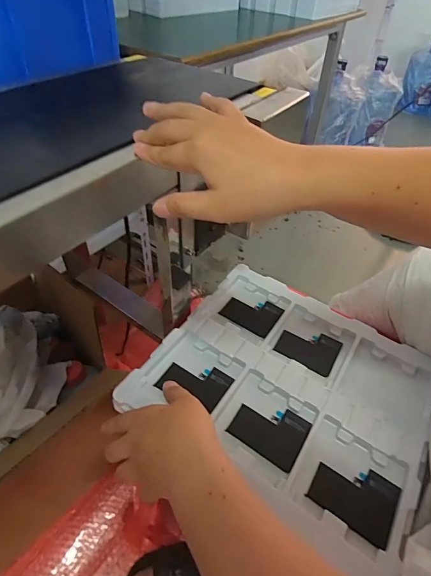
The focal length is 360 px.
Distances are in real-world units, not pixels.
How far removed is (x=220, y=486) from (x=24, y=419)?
1.441 ft

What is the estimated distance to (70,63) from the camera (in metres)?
0.56

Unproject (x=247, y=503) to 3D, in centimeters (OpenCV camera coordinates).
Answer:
(2.2, 14.0, 24.8)

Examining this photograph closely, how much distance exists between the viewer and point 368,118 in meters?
1.74

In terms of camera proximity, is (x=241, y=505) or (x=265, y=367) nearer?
(x=241, y=505)

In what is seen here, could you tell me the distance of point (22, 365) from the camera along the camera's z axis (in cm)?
63.3

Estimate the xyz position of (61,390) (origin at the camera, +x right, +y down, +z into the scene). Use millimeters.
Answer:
(-265, 174, 643)

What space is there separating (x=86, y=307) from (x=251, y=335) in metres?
0.29

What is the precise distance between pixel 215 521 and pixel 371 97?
2.01m

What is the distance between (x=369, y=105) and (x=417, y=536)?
188.7 cm

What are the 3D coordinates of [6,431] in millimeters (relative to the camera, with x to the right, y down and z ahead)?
(-304, 206, 550)

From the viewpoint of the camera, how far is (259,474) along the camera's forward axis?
374mm

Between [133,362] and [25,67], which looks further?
[133,362]

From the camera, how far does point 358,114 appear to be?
1727 mm

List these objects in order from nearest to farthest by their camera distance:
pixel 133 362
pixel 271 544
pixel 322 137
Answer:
1. pixel 271 544
2. pixel 133 362
3. pixel 322 137

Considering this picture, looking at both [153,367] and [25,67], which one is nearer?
[153,367]

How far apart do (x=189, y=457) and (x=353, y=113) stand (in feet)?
6.10

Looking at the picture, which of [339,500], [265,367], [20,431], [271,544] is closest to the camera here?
[271,544]

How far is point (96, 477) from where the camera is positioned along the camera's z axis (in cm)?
75.9

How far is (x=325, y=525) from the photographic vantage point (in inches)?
13.70

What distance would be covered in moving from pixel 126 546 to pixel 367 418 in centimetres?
58.8

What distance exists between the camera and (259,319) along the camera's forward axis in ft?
1.68

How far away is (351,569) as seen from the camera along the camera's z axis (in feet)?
1.06
